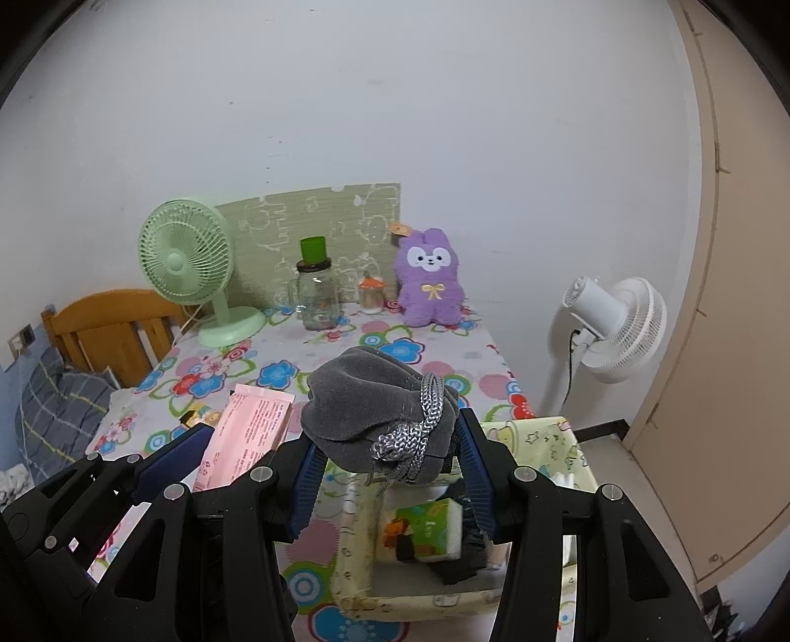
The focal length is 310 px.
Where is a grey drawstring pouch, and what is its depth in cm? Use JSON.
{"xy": [366, 395], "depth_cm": 9.4}
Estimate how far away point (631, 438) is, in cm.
101.8
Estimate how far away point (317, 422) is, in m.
0.094
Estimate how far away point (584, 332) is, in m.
0.644
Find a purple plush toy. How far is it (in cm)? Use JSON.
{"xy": [426, 261], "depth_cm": 60.7}
